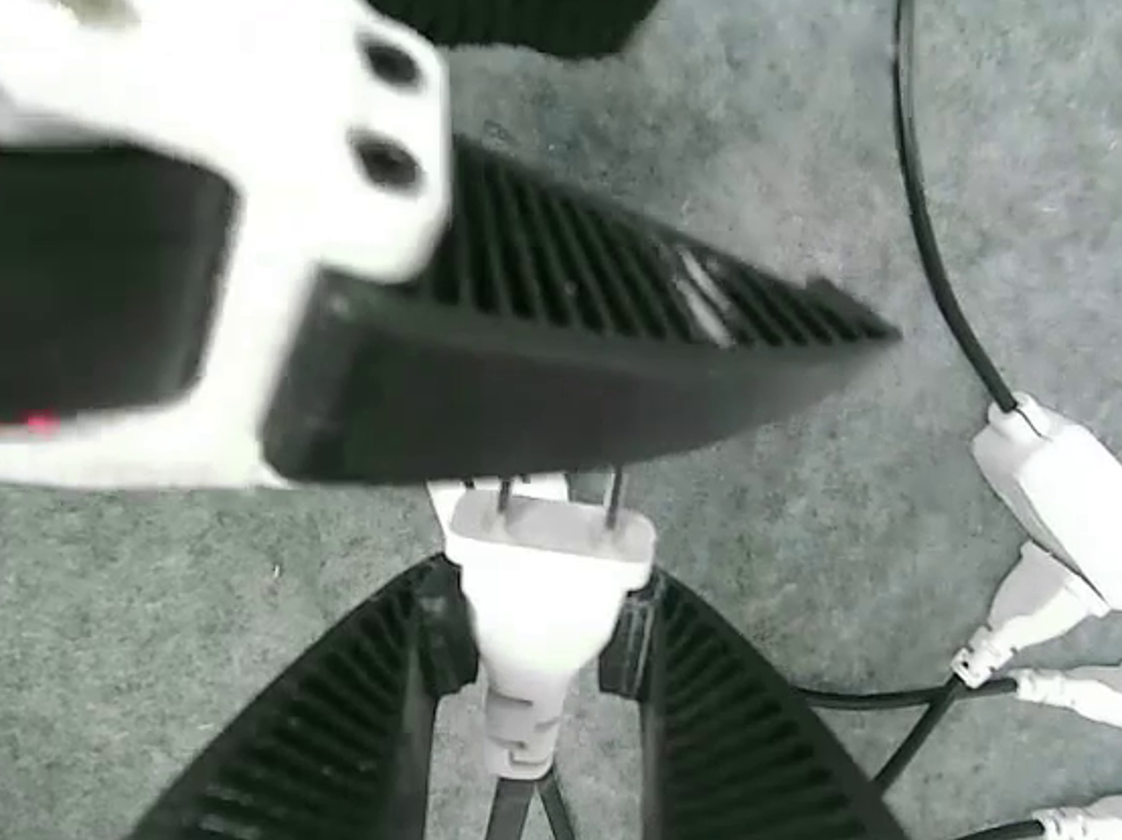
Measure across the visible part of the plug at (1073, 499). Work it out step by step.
Real size ≈ 2.8 cm
Opposite edges: (1033, 538), (1116, 460)
Apparent size = sqrt((1116 - 1033)^2 + (538 - 460)^2) = 114 px
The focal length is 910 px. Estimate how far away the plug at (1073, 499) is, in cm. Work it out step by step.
Depth = focal length * real size / apparent size = 910 * 2.8 / 114 = 22.4 cm
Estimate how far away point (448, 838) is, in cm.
24.1
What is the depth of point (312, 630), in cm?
21.9
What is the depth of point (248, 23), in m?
0.059
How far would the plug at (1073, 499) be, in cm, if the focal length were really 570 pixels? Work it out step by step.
Depth = focal length * real size / apparent size = 570 * 2.8 / 114 = 14.0 cm
